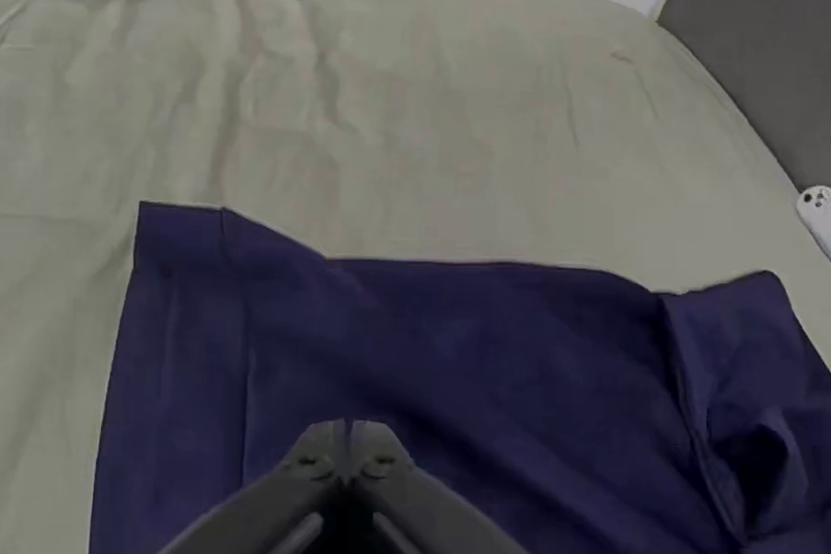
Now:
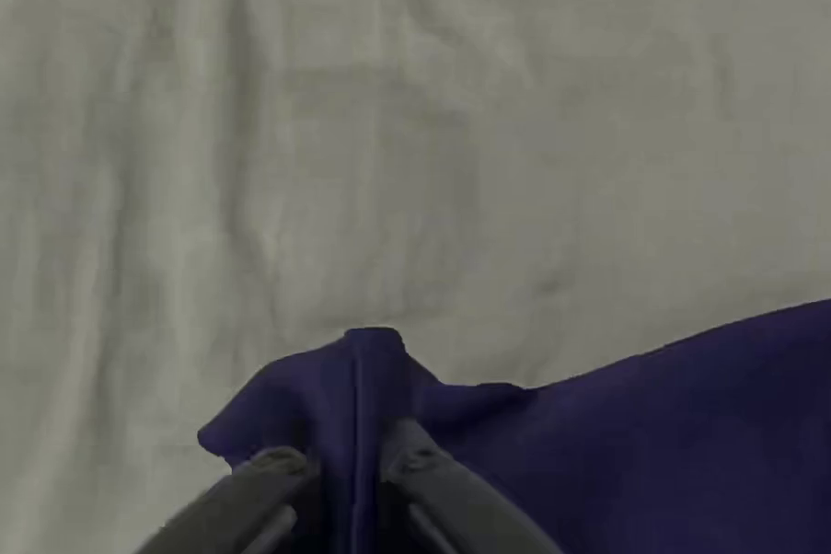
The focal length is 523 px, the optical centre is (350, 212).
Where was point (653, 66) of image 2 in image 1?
[463, 160]
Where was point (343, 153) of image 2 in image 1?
[273, 169]
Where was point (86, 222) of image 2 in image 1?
[134, 172]
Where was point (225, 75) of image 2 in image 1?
[220, 124]
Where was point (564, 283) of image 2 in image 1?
[375, 244]
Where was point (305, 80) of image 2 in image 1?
[260, 134]
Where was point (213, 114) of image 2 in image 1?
[210, 140]
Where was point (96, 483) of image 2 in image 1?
[111, 284]
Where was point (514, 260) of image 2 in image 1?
[350, 229]
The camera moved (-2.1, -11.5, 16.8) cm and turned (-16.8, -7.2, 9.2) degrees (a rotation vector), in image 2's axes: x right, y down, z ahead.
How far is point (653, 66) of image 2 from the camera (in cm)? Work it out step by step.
Same point in image 1: (463, 160)
Lens distortion: too large to triangulate
Depth ≈ 23.1 cm
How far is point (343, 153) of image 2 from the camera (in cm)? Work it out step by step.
Same point in image 1: (273, 169)
Lens distortion: small
Without the rotation = (273, 169) rotated by (16.8, 7.2, -9.2) degrees = (318, 17)
Disparity in y = 17 − 153 = -136 px
Pixels from centre = 17 − 212 = -195 px
Depth = (focal length × move down − pixels from centre × move ahead) / disparity = (523 × (-11.5) − (-195) × 16.8) / (-136) = (-6014.5 − (-3276)) / (-136) = -2738.5 / (-136) = 20.1 cm
